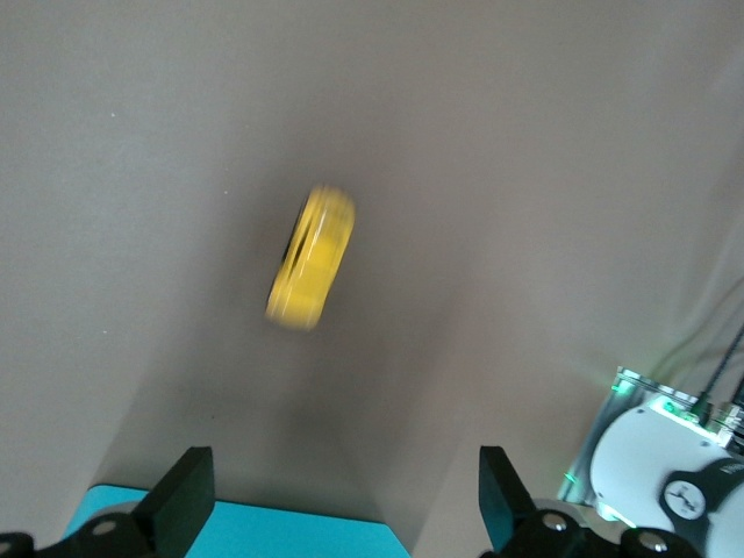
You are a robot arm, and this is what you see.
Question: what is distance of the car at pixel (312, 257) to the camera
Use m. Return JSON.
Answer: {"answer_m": 0.370}

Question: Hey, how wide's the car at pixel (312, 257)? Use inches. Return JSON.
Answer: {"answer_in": 1.9}

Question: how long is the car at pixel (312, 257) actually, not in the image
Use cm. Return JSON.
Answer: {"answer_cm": 13.1}

